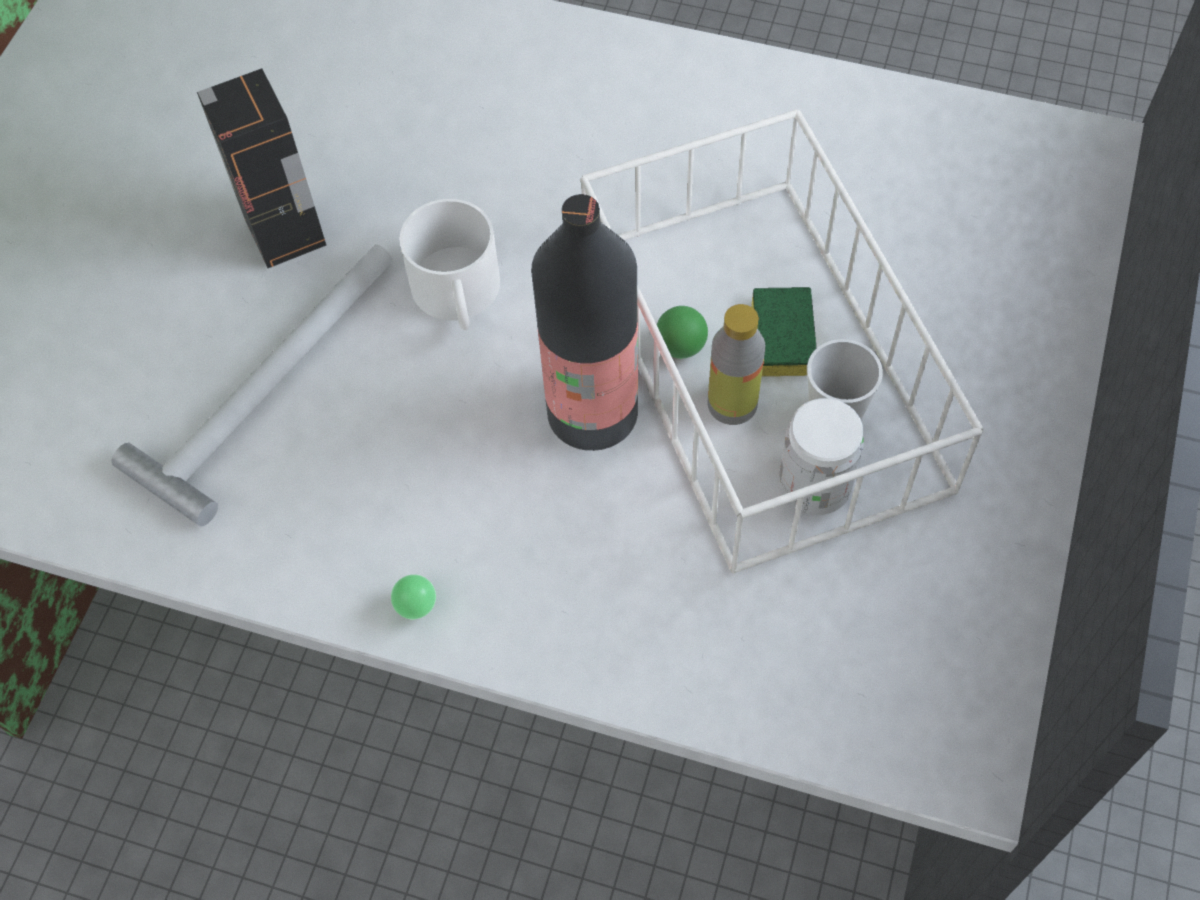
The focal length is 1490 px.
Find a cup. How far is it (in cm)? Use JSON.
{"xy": [844, 374], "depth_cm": 140.6}
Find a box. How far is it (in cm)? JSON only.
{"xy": [263, 166], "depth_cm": 140.9}
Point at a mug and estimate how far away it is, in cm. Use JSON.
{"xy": [446, 249], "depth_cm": 153.2}
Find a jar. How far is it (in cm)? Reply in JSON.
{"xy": [821, 453], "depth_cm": 128.9}
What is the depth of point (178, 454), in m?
1.399
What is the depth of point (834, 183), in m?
1.418
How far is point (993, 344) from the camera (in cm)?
146.4
